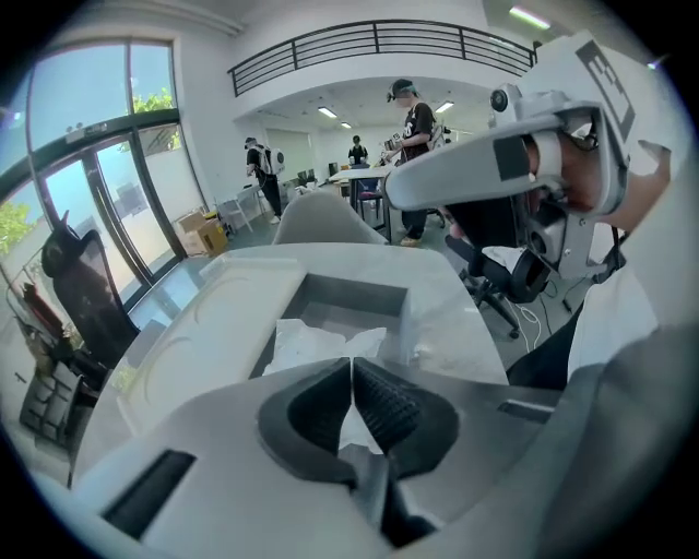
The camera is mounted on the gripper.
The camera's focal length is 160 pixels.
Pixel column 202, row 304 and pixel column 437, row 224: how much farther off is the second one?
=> 2.02 meters
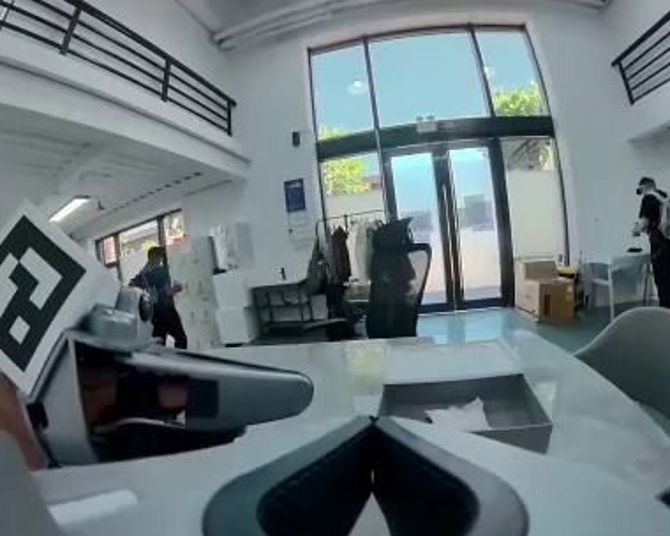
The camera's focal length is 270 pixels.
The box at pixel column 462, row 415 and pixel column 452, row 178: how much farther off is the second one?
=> 2.95 meters
